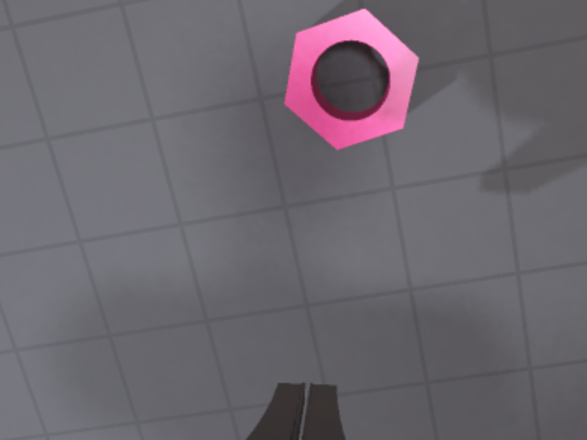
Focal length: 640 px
By my estimate, the nut @ column 326, row 113 is 16.8 centimeters from the camera.
The distance from the camera to the spot at column 128, row 280 is 20.9 centimeters.
The spot at column 440, row 433 is at a depth of 21.2 centimeters.
The spot at column 3, row 212 lies at roughly 20.7 centimeters from the camera.
From where the picture was taken, the spot at column 183, row 134 is about 19.2 centimeters away.
In this image, the depth of the spot at column 437, row 137 is roughly 18.3 centimeters.
